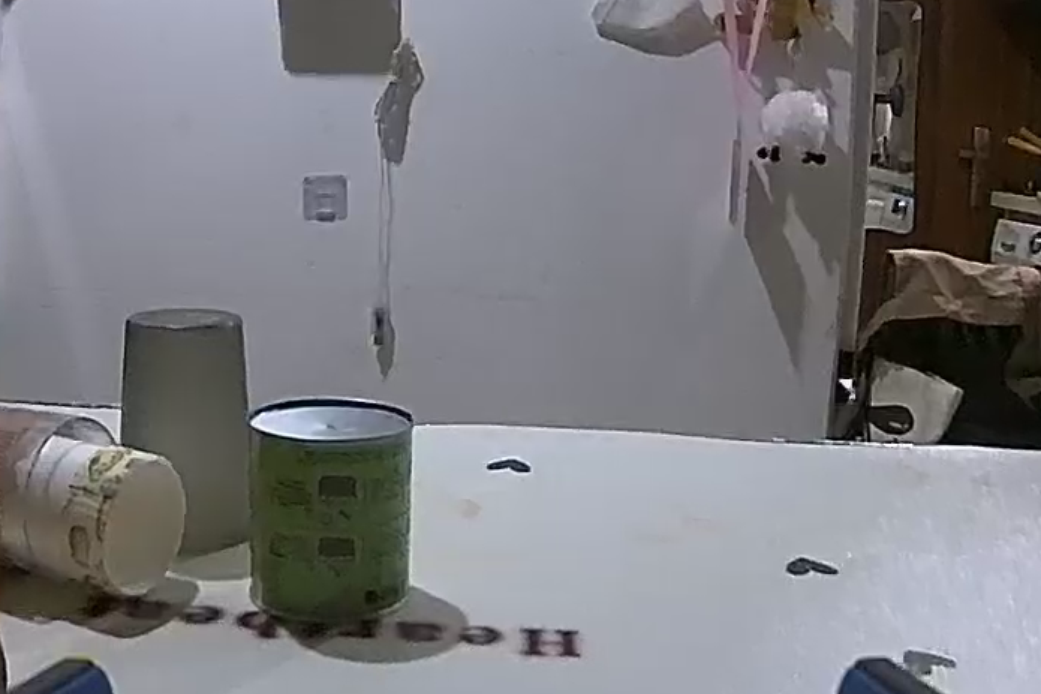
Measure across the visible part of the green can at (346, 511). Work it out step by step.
Real size ≈ 6.8 cm
Opposite edges: (252, 511), (409, 511)
Size in pixels = 409 − 252 = 157 px
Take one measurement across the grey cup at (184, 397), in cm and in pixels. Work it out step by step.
Real size ≈ 12.2 cm
Opposite edges: (184, 309), (184, 552)
Size in pixels = 552 − 309 = 243 px
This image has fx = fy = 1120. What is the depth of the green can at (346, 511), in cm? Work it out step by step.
Distance from the camera = focal length × real size / size in pixels = 1120 × 6.8 / 157 = 48.5 cm
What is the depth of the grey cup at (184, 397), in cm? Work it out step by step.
Distance from the camera = focal length × real size / size in pixels = 1120 × 12.2 / 243 = 56.2 cm
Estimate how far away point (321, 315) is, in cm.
142.0
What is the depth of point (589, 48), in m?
1.33
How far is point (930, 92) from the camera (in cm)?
332.5
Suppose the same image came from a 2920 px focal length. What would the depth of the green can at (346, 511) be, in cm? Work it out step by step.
Distance from the camera = focal length × real size / size in pixels = 2920 × 6.8 / 157 = 126.5 cm
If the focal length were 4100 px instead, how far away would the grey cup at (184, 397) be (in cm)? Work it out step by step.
Distance from the camera = focal length × real size / size in pixels = 4100 × 12.2 / 243 = 205.8 cm
